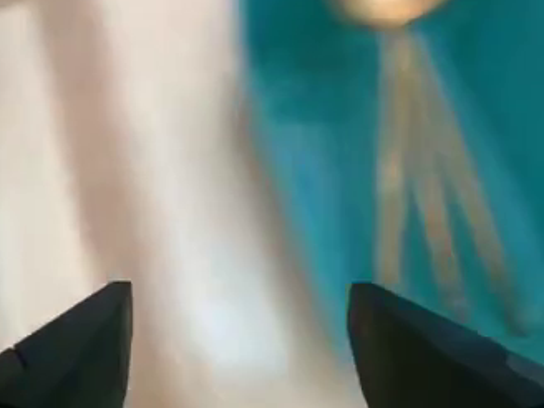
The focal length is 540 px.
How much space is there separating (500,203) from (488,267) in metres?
0.035

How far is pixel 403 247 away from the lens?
280mm

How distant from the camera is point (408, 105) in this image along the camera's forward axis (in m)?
0.302

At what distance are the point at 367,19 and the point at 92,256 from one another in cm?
16.5

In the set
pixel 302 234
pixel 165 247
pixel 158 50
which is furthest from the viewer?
pixel 158 50

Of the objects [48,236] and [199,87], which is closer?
[48,236]

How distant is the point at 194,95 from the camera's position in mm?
286

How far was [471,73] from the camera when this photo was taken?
0.989ft

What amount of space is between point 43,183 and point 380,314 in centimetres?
21.3

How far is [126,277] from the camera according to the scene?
0.828 feet

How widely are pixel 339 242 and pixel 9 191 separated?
0.167 m

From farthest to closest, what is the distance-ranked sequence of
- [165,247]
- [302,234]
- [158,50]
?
[158,50]
[165,247]
[302,234]

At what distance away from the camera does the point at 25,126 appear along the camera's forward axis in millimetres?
265

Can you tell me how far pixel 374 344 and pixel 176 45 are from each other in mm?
237

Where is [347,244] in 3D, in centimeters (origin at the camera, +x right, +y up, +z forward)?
(3.6, -2.0, 27.5)

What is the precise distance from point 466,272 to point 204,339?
13.3 centimetres

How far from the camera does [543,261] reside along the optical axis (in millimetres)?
286

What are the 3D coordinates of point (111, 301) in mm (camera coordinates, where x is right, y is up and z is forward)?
(-28, -17, 91)

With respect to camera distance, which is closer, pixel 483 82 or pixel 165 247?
pixel 165 247

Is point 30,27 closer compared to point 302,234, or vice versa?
point 302,234

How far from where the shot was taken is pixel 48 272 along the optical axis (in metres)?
0.246

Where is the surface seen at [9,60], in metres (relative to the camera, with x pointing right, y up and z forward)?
(-0.141, 0.078, 0.273)

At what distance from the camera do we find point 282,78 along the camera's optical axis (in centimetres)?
29.1
